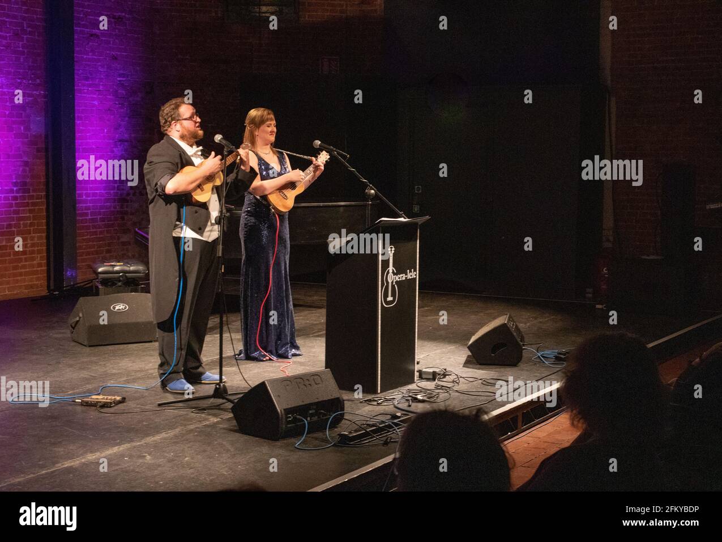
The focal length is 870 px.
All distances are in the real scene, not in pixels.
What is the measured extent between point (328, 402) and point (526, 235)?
19.7 feet

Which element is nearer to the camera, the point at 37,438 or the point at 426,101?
the point at 37,438

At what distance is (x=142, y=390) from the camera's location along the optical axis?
18.1 feet

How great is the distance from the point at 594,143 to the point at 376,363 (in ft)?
18.6

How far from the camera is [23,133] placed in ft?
30.6

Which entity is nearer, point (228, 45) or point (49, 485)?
point (49, 485)

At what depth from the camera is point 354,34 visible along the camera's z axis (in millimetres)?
11109

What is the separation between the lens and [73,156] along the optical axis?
962cm

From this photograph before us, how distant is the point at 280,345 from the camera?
21.4 ft

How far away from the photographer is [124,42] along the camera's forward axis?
10.1 metres

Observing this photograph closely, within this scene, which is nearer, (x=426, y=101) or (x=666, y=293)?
(x=666, y=293)

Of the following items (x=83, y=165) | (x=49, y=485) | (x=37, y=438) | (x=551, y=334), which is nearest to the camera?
(x=49, y=485)

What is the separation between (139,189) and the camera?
10.6 meters

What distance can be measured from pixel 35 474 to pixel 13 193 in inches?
240

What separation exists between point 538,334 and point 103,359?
367 centimetres

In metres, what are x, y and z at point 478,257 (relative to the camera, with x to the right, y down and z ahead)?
(1.42, -0.17, 10.52)

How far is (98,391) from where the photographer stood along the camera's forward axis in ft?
18.0

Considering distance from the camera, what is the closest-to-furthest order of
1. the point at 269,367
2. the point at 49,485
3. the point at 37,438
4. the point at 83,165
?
the point at 49,485 → the point at 37,438 → the point at 269,367 → the point at 83,165

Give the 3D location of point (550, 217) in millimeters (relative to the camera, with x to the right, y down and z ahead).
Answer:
(2203, -621, 10075)

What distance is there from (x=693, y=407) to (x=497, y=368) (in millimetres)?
3211

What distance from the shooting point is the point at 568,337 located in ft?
24.5

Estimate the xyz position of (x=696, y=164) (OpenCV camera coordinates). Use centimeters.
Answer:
(374, -118, 968)

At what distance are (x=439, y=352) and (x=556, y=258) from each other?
371 cm
